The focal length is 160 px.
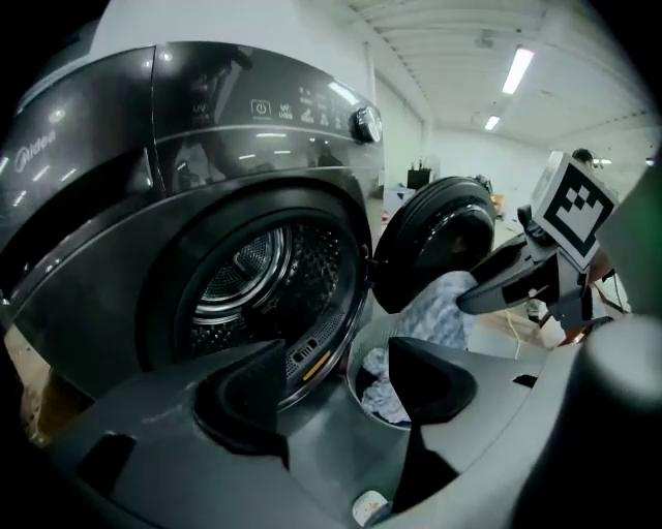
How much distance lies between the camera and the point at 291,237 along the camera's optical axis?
66.5 centimetres

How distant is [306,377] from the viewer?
0.345 meters

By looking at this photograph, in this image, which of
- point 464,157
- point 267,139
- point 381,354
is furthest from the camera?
point 464,157

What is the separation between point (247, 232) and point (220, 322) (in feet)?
2.023

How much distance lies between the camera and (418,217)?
305mm

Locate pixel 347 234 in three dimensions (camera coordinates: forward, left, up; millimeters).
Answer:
(292, -20, 56)

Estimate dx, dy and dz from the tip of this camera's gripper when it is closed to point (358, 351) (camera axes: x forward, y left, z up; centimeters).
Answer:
(34.1, -6.1, -22.4)

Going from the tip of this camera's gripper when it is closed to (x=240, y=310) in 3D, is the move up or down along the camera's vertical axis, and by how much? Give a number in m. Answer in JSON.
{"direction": "down", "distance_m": 0.149}

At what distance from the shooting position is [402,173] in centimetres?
282.6

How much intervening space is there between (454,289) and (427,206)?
8.04 inches

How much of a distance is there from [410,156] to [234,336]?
418.1 cm

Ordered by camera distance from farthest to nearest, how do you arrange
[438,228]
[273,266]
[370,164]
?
[273,266]
[438,228]
[370,164]

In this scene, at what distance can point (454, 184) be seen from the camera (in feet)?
0.935

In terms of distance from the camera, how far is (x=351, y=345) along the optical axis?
0.410 m

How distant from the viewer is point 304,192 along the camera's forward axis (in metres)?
0.172

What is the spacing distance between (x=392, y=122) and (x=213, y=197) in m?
3.230

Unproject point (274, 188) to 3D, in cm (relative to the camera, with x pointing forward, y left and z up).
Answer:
(14.0, 6.1, 7.4)

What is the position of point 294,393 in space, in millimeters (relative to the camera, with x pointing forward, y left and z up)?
(316, 104, -322)

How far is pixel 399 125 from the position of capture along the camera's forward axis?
2.259 metres

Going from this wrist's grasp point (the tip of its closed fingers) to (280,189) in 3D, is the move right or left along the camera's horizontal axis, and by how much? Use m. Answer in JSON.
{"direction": "left", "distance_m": 0.065}

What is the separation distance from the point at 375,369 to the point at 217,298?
0.644 m

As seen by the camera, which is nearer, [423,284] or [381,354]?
[423,284]

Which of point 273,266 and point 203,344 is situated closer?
point 203,344

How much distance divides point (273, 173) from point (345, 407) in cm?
69.8

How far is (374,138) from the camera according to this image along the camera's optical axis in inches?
8.49

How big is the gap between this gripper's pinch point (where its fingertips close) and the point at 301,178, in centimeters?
16.0
